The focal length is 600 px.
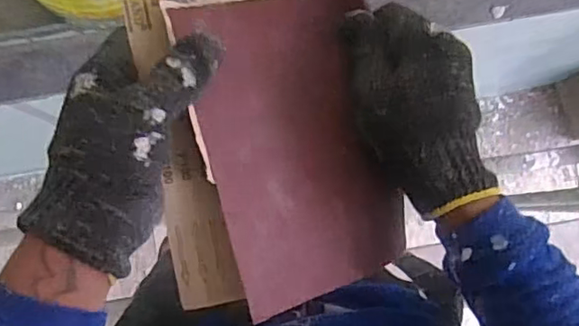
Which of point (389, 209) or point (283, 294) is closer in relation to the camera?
point (283, 294)

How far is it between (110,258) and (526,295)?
0.24 m

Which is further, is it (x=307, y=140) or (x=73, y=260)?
(x=307, y=140)

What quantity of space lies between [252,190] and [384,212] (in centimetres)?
10.2

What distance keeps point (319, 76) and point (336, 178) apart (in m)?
0.07

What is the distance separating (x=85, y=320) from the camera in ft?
1.07

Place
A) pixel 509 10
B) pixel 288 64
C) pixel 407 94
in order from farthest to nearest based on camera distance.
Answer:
pixel 509 10 → pixel 288 64 → pixel 407 94

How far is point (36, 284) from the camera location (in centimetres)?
30.5

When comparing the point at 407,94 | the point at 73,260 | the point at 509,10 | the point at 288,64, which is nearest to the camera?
the point at 73,260

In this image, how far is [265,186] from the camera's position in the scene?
38.0cm

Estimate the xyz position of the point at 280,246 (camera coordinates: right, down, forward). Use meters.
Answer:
(-0.005, 0.053, 0.381)

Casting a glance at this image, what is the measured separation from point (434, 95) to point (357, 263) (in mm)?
123

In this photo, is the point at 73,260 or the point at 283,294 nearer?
the point at 73,260

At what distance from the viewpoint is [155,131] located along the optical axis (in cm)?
31.2

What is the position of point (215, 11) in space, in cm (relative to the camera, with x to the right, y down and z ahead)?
(-4.7, -9.6, 37.9)

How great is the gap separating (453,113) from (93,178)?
211mm

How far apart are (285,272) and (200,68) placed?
139 millimetres

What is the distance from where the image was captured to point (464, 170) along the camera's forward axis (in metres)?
0.36

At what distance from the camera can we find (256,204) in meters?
0.38

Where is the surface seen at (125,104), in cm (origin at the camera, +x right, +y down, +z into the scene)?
(-8.4, -3.1, 30.8)

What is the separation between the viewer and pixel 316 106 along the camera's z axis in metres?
0.40

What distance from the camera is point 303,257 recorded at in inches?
15.23

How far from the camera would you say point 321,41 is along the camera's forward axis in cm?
39.9
